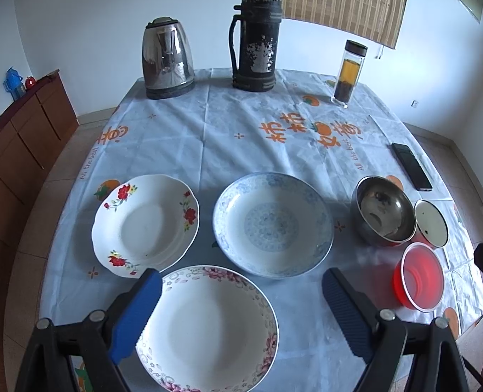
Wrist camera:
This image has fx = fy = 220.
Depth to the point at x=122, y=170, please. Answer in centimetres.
39.5cm.
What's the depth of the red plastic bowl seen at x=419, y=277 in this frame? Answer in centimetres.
27.1cm.
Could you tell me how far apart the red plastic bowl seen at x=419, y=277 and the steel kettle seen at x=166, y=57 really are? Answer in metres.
0.781m.
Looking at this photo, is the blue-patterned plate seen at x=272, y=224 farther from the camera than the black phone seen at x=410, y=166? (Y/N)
N.
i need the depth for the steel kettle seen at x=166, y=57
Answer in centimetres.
49.4cm.
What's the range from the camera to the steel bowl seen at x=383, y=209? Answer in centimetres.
32.1cm.
